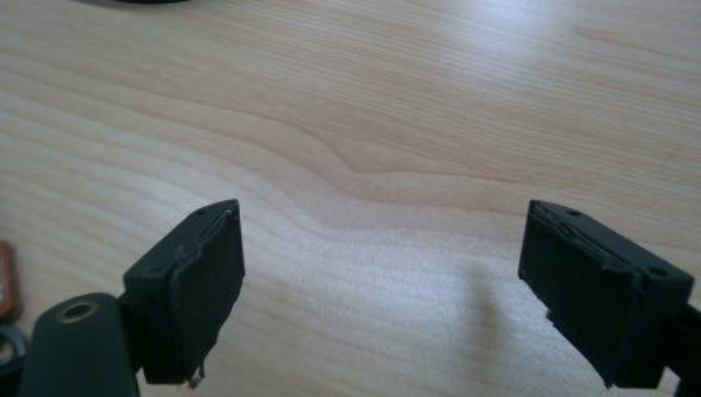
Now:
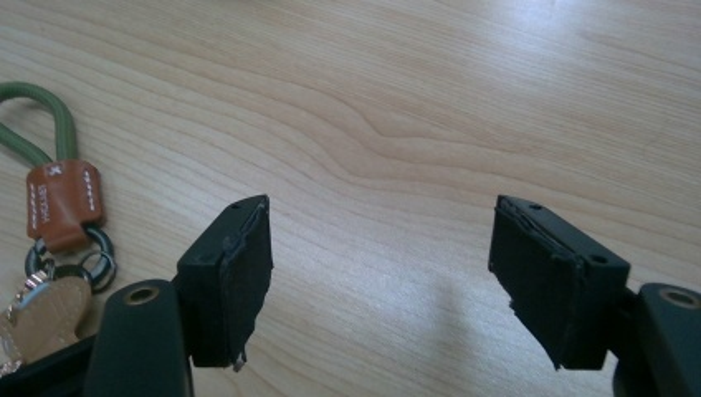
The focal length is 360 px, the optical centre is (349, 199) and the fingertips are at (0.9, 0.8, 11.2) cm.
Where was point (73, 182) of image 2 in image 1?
out of view
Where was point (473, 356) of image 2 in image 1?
out of view
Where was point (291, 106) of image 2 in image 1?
[247, 143]
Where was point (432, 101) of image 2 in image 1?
[413, 124]
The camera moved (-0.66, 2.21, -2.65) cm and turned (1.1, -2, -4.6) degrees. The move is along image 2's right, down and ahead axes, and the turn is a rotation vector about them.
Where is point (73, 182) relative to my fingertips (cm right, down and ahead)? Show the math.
In image 1: out of view, so can't triangulate
Depth: about 14.7 cm
Right of the camera = (x - centre x) * depth / focal length = (73 - 349) * 14.7 / 360 = -11.3 cm
Down from the camera = (y - centre y) * depth / focal length = (182 - 199) * 14.7 / 360 = -0.7 cm
Offset = (right, down, depth) - fingertips = (-11.3, -0.7, 14.7) - (0.9, 0.8, 11.2) = (-12.2, -1.5, 3.5) cm
Between the fingers? no
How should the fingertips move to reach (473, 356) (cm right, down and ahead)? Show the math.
In image 1: out of view, so can't triangulate
Depth: about 12.2 cm
Right of the camera = (x - centre x) * depth / focal length = (473 - 349) * 12.2 / 360 = 4.2 cm
Down from the camera = (y - centre y) * depth / focal length = (356 - 199) * 12.2 / 360 = 5.3 cm
Offset = (right, down, depth) - fingertips = (4.2, 5.3, 12.2) - (0.9, 0.8, 11.2) = (3.3, 4.5, 1.0) cm
Between the fingers? no
